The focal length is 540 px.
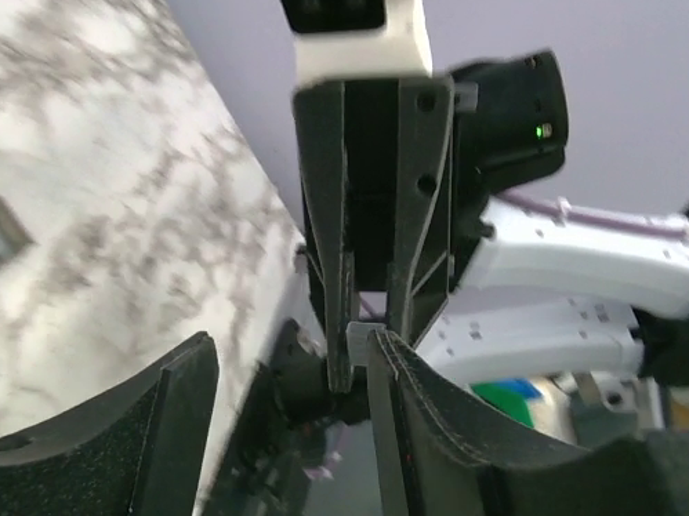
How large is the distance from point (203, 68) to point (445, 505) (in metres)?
0.686

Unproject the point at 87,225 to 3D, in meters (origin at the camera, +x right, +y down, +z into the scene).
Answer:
(-0.193, -0.024, 0.396)

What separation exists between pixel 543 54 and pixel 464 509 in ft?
0.978

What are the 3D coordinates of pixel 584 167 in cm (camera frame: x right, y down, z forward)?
(30.2, -11.3, 69.8)

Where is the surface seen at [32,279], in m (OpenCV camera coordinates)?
(-0.202, 0.014, 0.338)

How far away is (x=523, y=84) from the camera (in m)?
0.299

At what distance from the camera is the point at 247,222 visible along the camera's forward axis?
62.4 cm

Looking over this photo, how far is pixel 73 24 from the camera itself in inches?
17.88

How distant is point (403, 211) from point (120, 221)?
0.299 m

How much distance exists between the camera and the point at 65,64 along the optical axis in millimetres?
429

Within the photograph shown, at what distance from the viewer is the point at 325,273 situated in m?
0.209

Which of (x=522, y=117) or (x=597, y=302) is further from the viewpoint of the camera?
(x=597, y=302)

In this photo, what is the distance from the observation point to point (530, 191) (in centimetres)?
70.9

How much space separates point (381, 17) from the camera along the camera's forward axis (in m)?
0.226

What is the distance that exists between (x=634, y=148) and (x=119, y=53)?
59.5cm

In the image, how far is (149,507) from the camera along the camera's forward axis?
8.4 cm

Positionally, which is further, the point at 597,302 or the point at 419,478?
the point at 597,302

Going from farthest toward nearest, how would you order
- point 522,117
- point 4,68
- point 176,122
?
point 176,122 → point 4,68 → point 522,117

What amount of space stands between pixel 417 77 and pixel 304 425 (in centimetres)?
41.8

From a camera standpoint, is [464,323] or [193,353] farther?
[464,323]

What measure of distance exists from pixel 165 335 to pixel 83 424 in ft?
1.224

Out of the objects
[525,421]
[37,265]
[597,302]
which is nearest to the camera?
[37,265]

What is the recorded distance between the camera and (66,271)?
1.199ft
